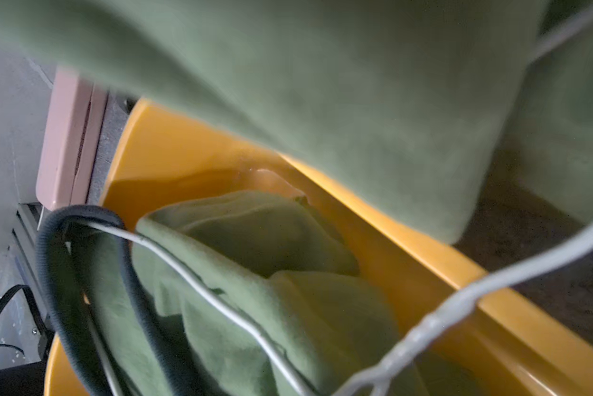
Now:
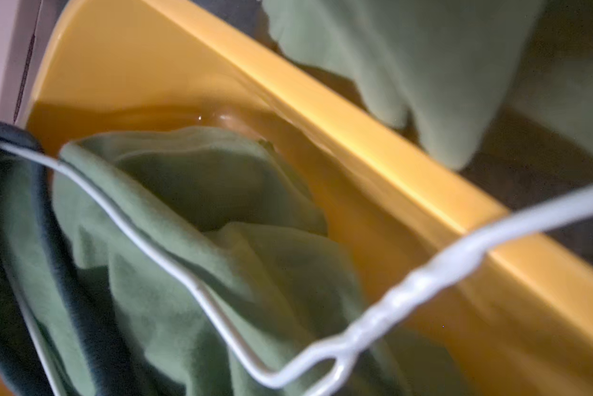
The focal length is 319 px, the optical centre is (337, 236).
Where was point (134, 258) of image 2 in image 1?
[200, 306]
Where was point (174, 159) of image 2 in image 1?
[229, 221]
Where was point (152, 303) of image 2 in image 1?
[218, 339]
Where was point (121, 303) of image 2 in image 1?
[193, 344]
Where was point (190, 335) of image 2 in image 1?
[256, 366]
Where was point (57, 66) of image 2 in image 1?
[131, 150]
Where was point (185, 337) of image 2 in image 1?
[252, 368]
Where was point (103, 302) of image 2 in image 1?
[180, 344]
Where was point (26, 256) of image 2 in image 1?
[112, 309]
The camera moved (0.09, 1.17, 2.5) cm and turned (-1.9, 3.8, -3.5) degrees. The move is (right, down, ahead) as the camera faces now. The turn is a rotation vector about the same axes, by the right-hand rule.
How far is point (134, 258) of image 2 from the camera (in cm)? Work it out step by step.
In image 1: (200, 306)
Lens distortion: small
Without the rotation = (200, 306) rotated by (1.9, -3.8, 3.5) degrees = (171, 288)
Shift in x = 171 - 134 = 37 px
Pixels from centre = 171 - 337 = -166 px
Depth = (focal length · move right - pixels from centre · move ahead) / shift = (319 · 0.09 - (-166) · 2.5) / 37 = (28.71 - (-415)) / 37 = 443.71 / 37 = 12.0 cm
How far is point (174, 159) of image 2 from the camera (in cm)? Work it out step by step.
In image 1: (229, 221)
Lens distortion: small
Without the rotation = (229, 221) rotated by (1.9, -3.8, 3.5) degrees = (206, 202)
Shift in y = 202 - 159 = 43 px
Pixels from centre = 202 - 236 = -34 px
Depth = (focal length · move down - pixels from centre · move ahead) / shift = (319 · 1.17 - (-34) · 2.5) / 43 = (373.23 - (-85)) / 43 = 458.23 / 43 = 10.7 cm
